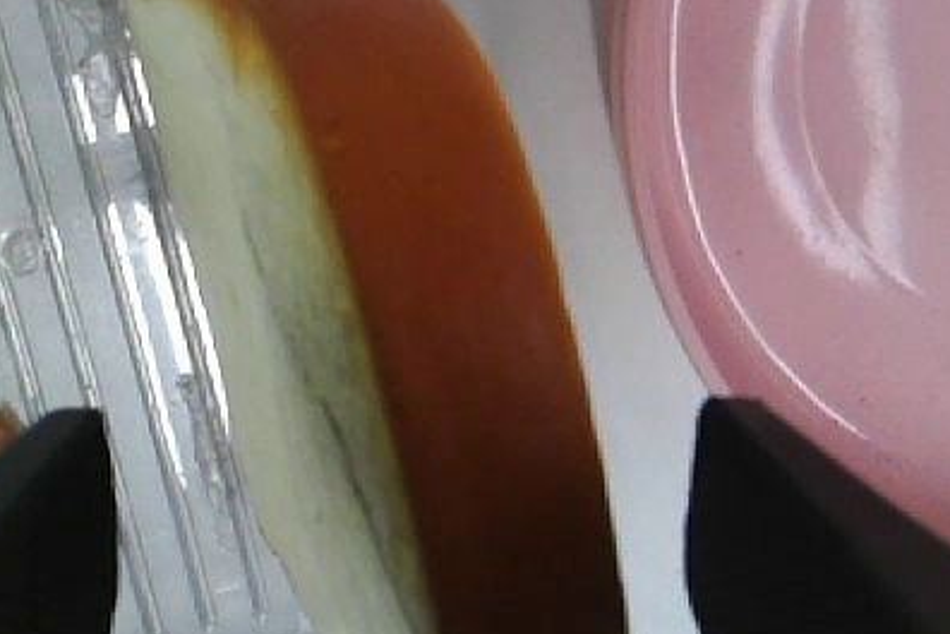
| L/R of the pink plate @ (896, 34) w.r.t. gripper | right |
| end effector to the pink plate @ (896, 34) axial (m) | 0.122 |
